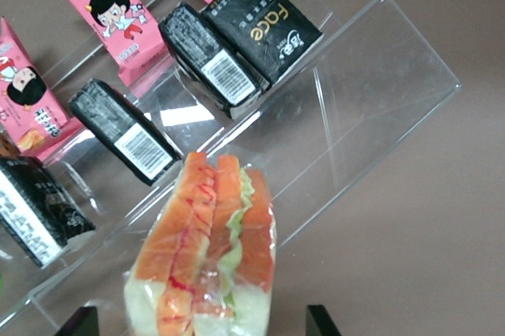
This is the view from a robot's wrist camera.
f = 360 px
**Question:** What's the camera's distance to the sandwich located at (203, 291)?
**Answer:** 0.116 m from the camera.

